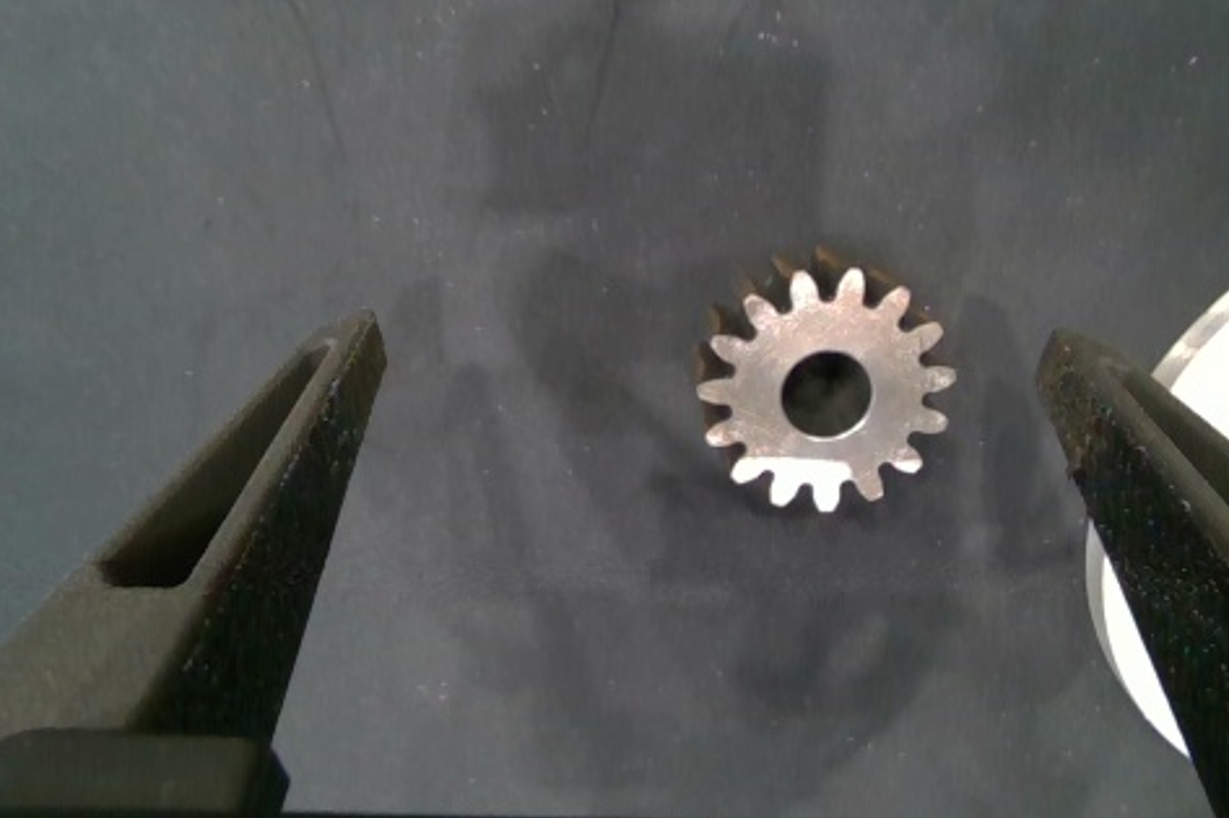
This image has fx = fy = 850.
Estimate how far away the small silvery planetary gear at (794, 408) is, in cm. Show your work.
Actual size: about 3.8 cm
Endpoints: (733, 462), (908, 311)
Size in pixels = sqrt((908 - 733)^2 + (462 - 311)^2) = 231 px
Distance = focal length * actual size / size in pixels = 850 * 3.8 / 231 = 14.0 cm
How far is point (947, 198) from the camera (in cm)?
15.4
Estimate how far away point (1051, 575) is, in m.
0.178
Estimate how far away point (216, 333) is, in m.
0.161
